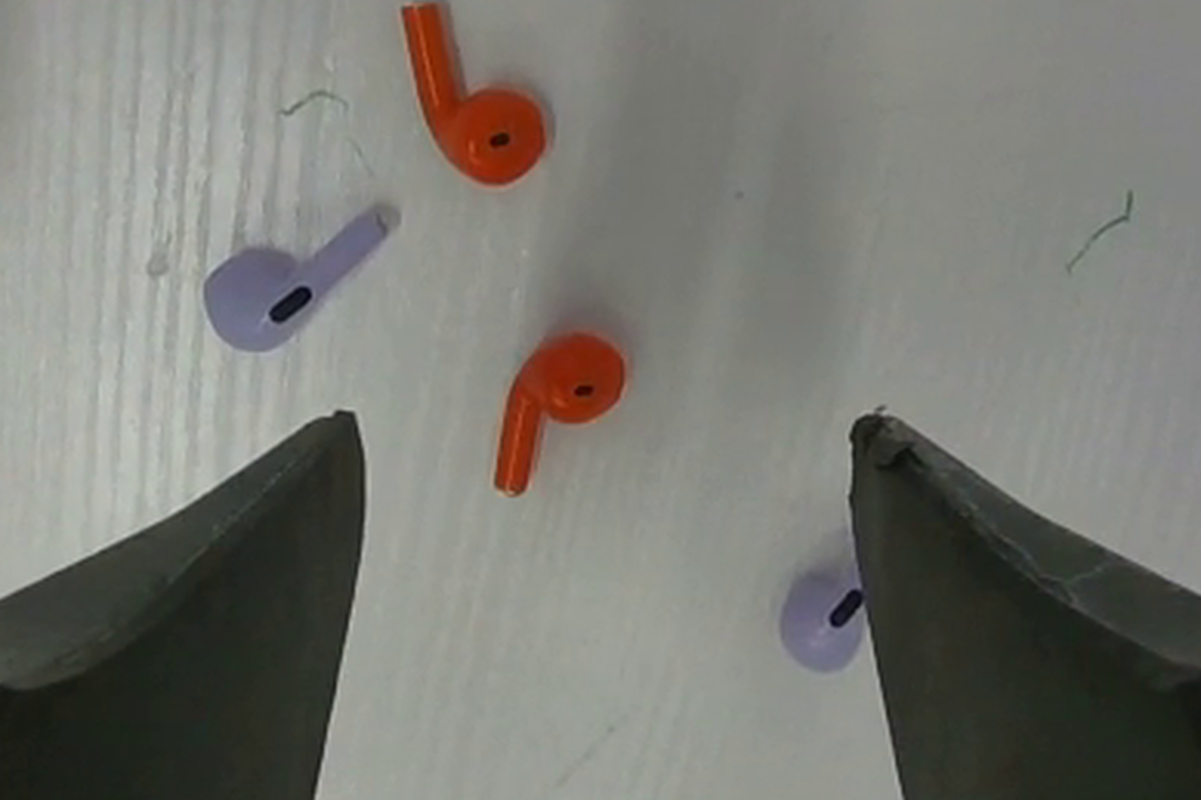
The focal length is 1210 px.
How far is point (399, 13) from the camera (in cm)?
19.5
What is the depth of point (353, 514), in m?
0.15
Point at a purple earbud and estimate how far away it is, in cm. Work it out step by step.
Location: (822, 622)
Opposite edges: (821, 569), (821, 671)
Span in pixels = 671 − 569 = 102 px
Actual span ≈ 1.8 cm
Depth = focal length × actual span / span in pixels = 1210 × 1.8 / 102 = 21.4 cm
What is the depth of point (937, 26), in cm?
19.7
